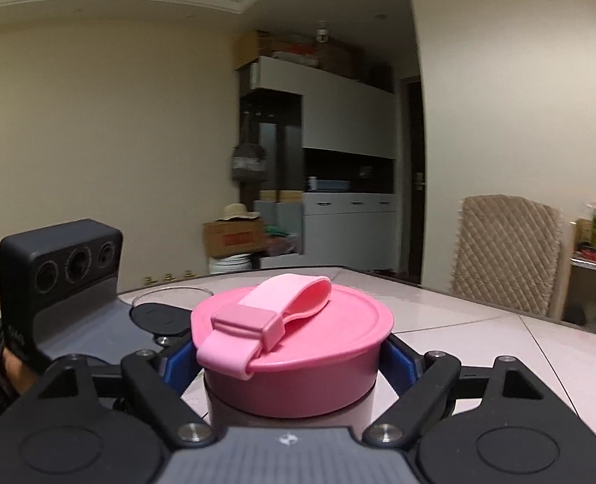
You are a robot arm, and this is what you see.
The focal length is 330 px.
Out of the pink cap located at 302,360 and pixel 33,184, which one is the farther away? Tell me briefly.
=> It's pixel 33,184.
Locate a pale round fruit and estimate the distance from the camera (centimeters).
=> I can't see the pale round fruit here.
